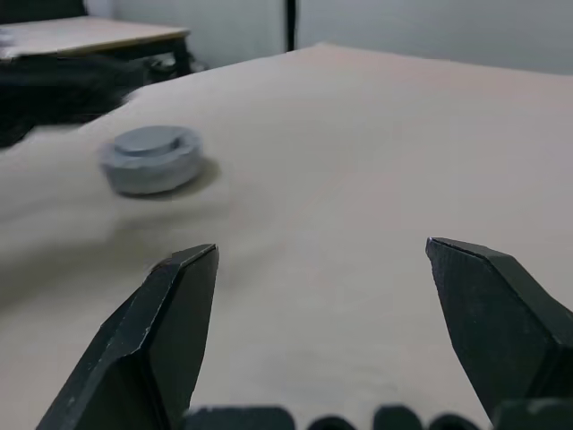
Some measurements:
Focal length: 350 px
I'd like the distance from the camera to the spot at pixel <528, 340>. 6.3 centimetres
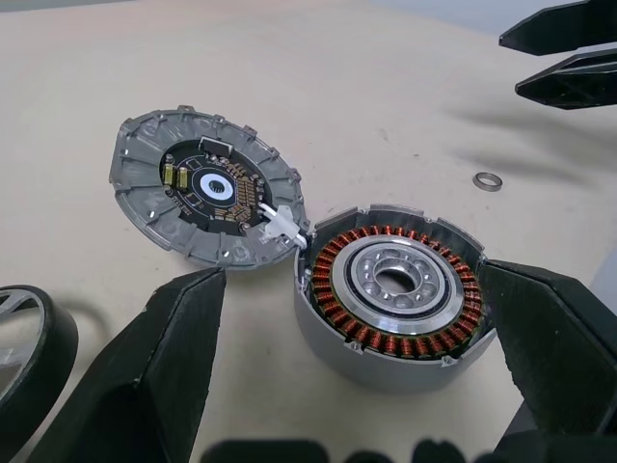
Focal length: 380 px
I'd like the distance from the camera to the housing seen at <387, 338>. 14.3 centimetres
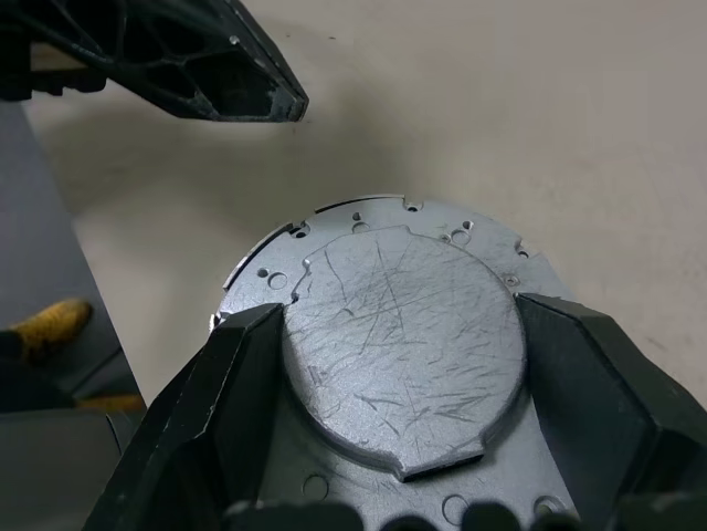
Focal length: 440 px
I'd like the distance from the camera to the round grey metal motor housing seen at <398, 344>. 9.2 centimetres
